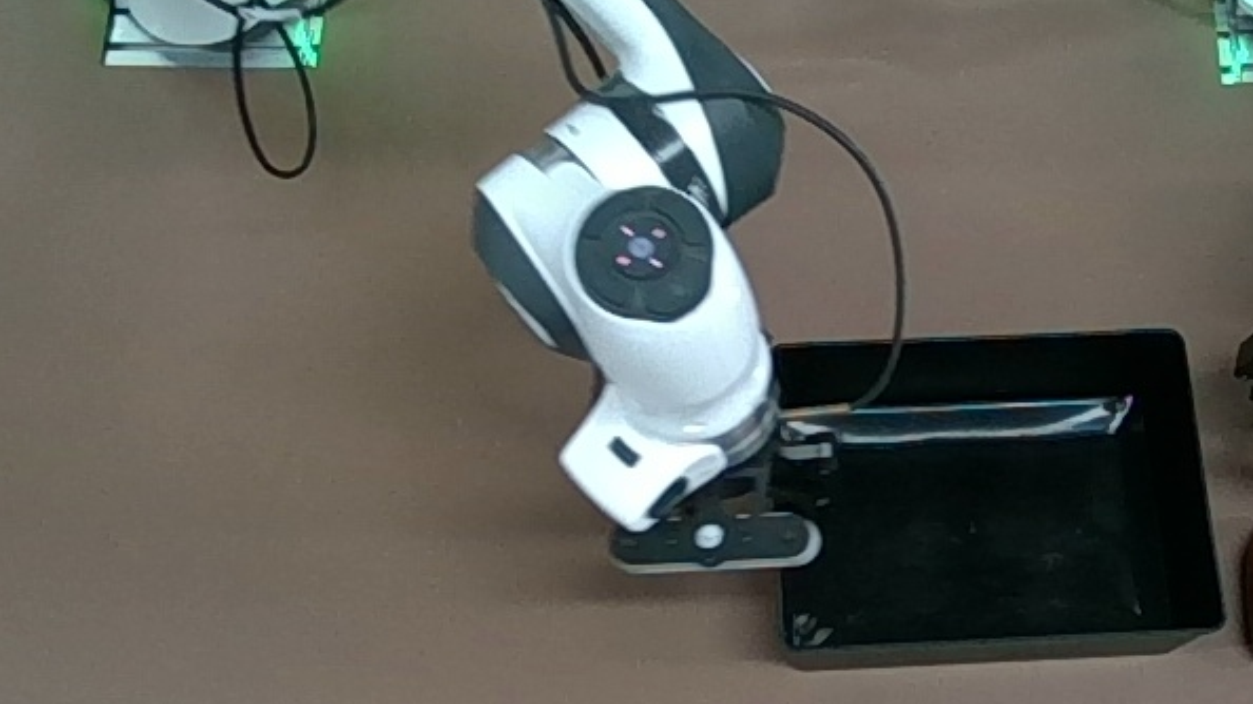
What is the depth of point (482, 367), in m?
1.160
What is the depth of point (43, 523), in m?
1.115
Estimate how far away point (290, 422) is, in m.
1.146
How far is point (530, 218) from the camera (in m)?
0.692
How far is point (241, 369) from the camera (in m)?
1.159
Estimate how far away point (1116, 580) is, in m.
1.096
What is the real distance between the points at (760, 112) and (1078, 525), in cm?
51.1
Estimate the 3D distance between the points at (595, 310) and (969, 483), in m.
0.534
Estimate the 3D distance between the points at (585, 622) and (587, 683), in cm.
4.9
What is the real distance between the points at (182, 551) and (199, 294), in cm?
23.4
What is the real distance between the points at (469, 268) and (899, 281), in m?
0.372
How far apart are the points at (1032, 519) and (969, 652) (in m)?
0.122
